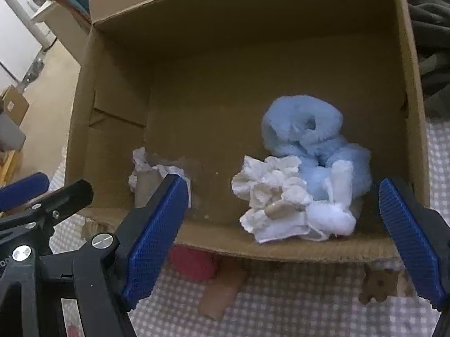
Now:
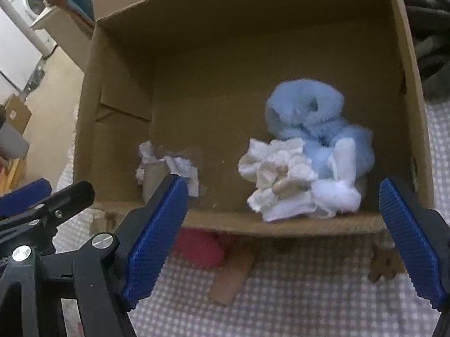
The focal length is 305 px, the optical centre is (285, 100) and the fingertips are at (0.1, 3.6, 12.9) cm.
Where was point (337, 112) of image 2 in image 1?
[336, 131]
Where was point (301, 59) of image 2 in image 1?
[302, 72]
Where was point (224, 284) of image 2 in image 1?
[214, 298]
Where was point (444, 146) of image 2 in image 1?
[443, 167]
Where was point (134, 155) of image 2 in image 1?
[128, 160]
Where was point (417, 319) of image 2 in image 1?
out of view
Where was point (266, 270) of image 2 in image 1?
[256, 286]
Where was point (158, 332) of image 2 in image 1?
out of view
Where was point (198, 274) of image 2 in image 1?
[188, 286]
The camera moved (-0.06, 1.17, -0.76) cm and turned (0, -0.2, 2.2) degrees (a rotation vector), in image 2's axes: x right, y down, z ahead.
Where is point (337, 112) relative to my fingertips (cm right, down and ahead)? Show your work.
Match in image 1: (336, 131)
Lens distortion: small
With the camera's turn undone = (336, 131) rotated by (0, 0.2, -2.2) degrees = (338, 129)
Parallax in y = 129 - 112 = 17 px
Pixels from centre = 129 - 100 = 29 px
Depth = (focal length · move down - pixels from centre · move ahead) / parallax = (305 · 1.17 - 29 · (-0.76)) / 17 = (356.85 - (-22.04)) / 17 = 378.89 / 17 = 22.3 cm
Right of the camera = (x - centre x) · depth / focal length = (337 - 285) · 22.3 / 305 = 3.8 cm
Down from the camera = (y - centre y) · depth / focal length = (112 - 100) · 22.3 / 305 = 0.9 cm
Offset = (right, down, depth) - fingertips = (3.8, 0.9, 22.3) - (0.1, 3.6, 12.9) = (3.7, -2.7, 9.4) cm
Would the fingertips close on that exact spot? no
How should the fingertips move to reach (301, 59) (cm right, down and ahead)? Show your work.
Match in image 1: (302, 72)
Lens distortion: small
With the camera's turn undone = (302, 72) rotated by (0, 0.2, -2.2) degrees = (302, 71)
Parallax in y = 71 - 59 = 12 px
Pixels from centre = 71 - 100 = -29 px
Depth = (focal length · move down - pixels from centre · move ahead) / parallax = (305 · 1.17 - (-29) · (-0.76)) / 12 = (356.85 - 22.04) / 12 = 334.81 / 12 = 27.9 cm
Right of the camera = (x - centre x) · depth / focal length = (301 - 285) · 27.9 / 305 = 1.5 cm
Down from the camera = (y - centre y) · depth / focal length = (59 - 100) · 27.9 / 305 = -3.8 cm
Offset = (right, down, depth) - fingertips = (1.5, -3.8, 27.9) - (0.1, 3.6, 12.9) = (1.4, -7.4, 15.0) cm
Would the fingertips close on that exact spot? no
